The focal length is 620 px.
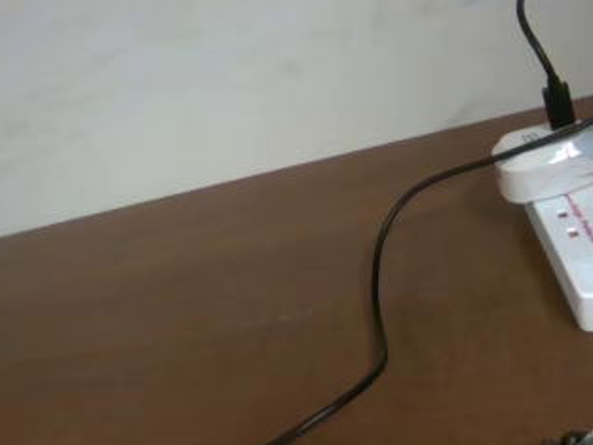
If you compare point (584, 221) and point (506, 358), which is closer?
point (506, 358)

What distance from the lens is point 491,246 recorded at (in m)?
0.429

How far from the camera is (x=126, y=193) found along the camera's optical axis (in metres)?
0.682

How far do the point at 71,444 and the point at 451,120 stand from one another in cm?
44.5

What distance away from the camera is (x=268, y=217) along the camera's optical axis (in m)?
0.562

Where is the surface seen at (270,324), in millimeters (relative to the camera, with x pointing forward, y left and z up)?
(422, 18, -70)

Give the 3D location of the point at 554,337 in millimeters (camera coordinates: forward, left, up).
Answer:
(339, -138, -62)

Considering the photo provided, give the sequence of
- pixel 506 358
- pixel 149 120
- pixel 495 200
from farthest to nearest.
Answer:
1. pixel 149 120
2. pixel 495 200
3. pixel 506 358

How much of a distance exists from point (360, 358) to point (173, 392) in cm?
12.1

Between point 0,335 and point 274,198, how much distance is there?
10.81 inches

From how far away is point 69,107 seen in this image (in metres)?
0.637

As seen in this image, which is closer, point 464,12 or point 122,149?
point 464,12

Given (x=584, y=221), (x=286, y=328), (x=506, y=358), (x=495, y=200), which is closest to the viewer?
(x=506, y=358)

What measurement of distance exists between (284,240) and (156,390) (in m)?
0.175

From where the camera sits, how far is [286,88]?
0.609 metres

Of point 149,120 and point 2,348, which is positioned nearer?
point 2,348

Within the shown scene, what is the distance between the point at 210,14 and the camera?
1.898 feet

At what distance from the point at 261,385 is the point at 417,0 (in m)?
0.373

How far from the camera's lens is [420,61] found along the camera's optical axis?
0.587 meters

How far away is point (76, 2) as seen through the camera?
58.3 centimetres

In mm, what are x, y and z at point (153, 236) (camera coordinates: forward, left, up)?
(601, 142, -14)

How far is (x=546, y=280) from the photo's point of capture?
382 millimetres

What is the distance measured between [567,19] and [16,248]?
1.996ft
